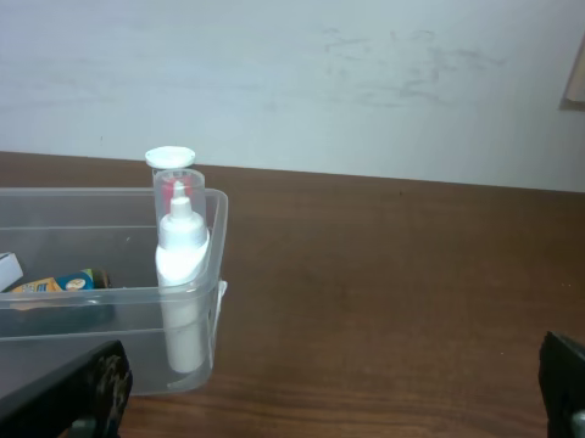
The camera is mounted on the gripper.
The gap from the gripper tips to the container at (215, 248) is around 17.6 centimeters.
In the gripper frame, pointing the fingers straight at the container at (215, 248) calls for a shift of 6.8 centimeters left and 5.4 centimeters down.
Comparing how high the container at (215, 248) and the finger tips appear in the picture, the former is higher.
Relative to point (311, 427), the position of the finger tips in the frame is higher.
